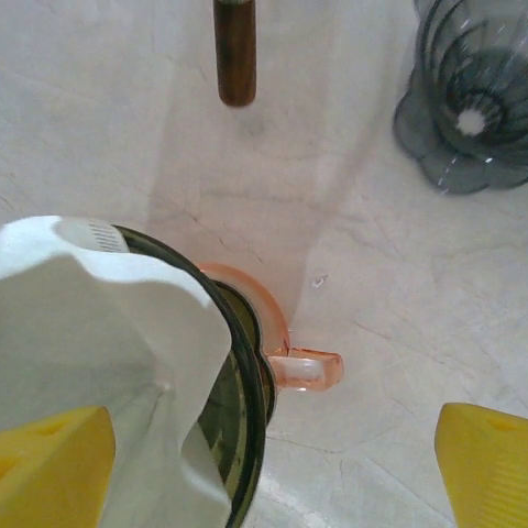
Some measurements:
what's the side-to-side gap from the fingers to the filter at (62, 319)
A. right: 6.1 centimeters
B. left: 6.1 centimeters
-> B
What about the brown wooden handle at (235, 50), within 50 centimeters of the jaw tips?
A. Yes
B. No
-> A
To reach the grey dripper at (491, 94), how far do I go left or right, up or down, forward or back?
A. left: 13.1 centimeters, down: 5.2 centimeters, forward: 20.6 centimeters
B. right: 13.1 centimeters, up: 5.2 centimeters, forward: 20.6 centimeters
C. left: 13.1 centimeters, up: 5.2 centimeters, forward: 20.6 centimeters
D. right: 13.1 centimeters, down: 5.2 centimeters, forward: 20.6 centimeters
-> B
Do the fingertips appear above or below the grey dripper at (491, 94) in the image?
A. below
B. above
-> A
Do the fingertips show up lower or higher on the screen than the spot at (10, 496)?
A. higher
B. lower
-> A
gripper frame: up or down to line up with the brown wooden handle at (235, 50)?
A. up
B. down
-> A
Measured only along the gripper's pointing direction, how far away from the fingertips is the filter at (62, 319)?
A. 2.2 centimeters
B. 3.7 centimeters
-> B
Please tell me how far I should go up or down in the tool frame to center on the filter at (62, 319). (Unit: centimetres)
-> up: 0.3 centimeters
